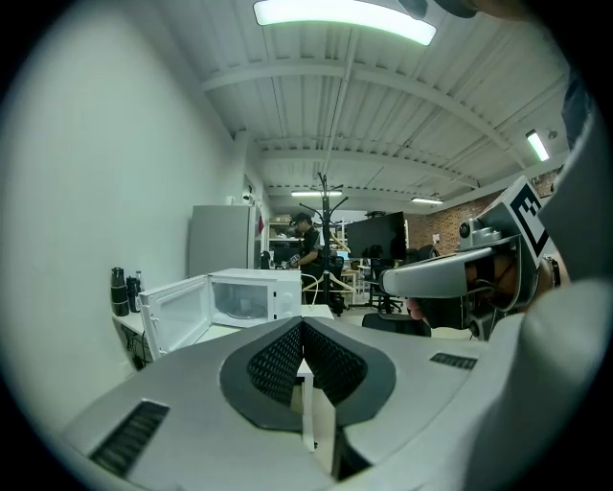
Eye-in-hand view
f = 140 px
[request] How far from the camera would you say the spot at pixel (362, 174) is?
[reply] Its depth is about 3128 millimetres.
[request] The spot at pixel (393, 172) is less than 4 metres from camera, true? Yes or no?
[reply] Yes
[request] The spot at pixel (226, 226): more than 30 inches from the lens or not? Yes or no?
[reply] Yes
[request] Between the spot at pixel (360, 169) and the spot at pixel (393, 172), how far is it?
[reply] Just about 825 millimetres.
